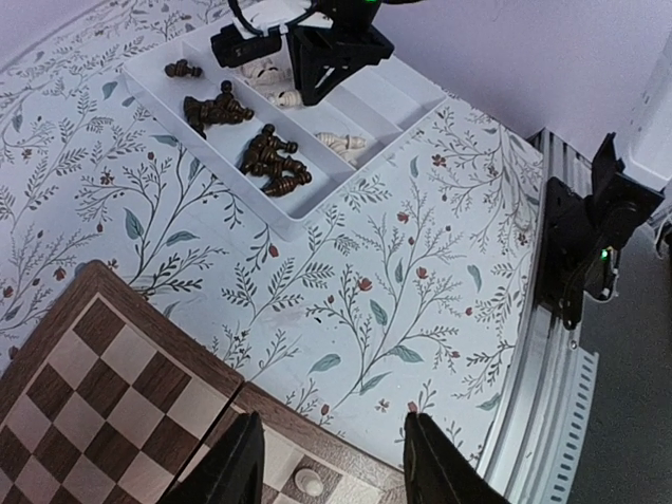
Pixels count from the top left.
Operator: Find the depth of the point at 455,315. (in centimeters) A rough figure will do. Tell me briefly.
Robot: Somewhere near 31 centimeters.
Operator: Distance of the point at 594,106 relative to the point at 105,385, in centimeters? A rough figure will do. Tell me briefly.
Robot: Around 66 centimeters.
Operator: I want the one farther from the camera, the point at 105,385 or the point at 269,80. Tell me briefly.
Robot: The point at 269,80, I'd say.
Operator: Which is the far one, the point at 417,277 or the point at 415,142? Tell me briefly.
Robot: The point at 415,142 is deeper.
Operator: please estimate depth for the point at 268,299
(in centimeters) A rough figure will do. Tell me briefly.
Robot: 27 centimeters.
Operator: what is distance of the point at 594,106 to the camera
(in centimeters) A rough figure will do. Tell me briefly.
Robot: Close to 42 centimeters.
